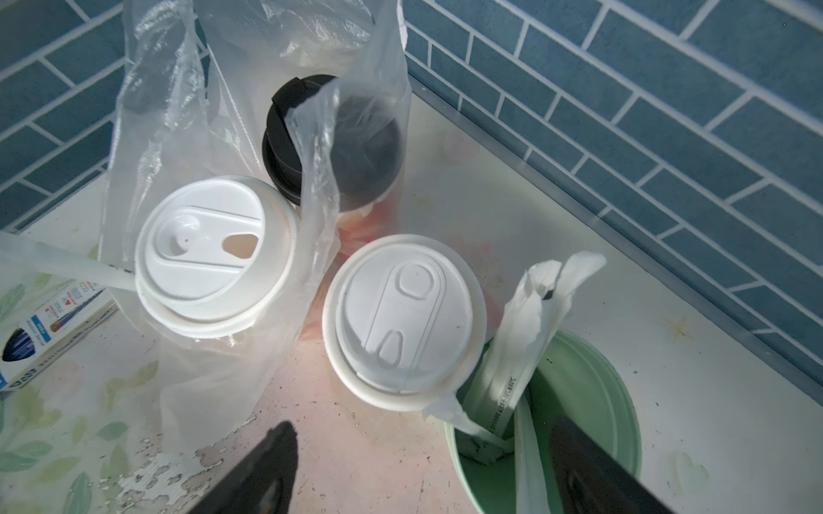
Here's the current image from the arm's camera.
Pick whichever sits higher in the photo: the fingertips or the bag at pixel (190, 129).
the bag at pixel (190, 129)
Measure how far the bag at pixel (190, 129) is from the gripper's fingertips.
~17.8cm
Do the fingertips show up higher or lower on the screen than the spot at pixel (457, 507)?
higher
